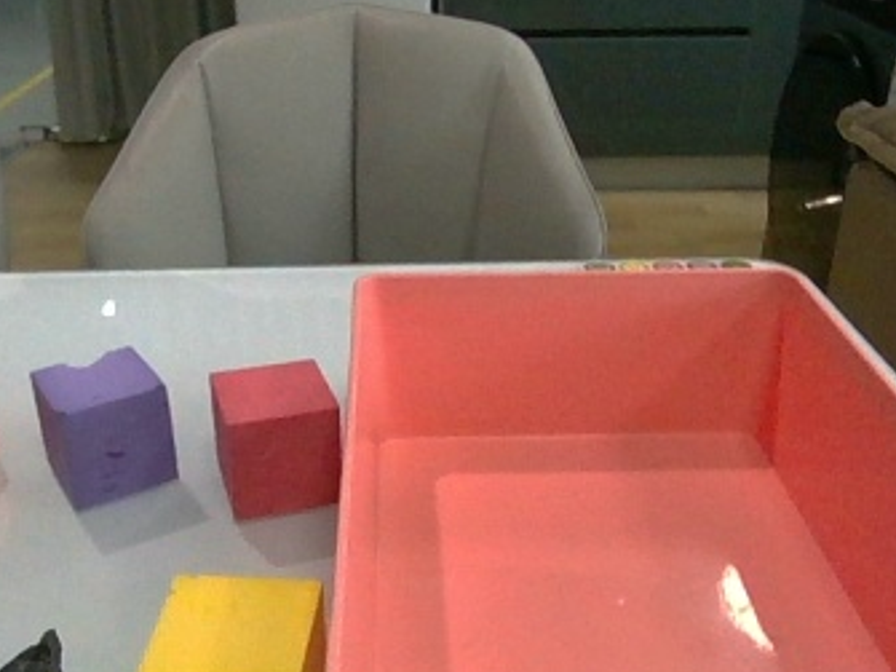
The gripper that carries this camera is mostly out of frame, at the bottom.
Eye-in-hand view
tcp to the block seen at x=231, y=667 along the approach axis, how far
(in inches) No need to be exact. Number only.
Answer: 8
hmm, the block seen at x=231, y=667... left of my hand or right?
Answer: left
